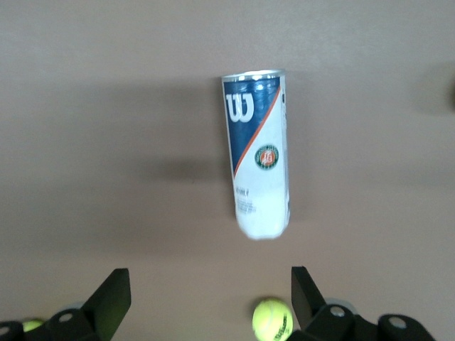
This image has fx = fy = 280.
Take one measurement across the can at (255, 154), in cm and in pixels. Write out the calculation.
Physical size ≈ 6.9 cm
Edge pixels: (230, 157), (286, 152)
Apparent size = √((286 − 230)² + (157 − 152)²) = 56 px
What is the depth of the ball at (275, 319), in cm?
46.2
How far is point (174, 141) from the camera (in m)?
0.387
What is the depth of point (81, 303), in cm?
50.9
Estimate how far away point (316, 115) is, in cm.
36.1
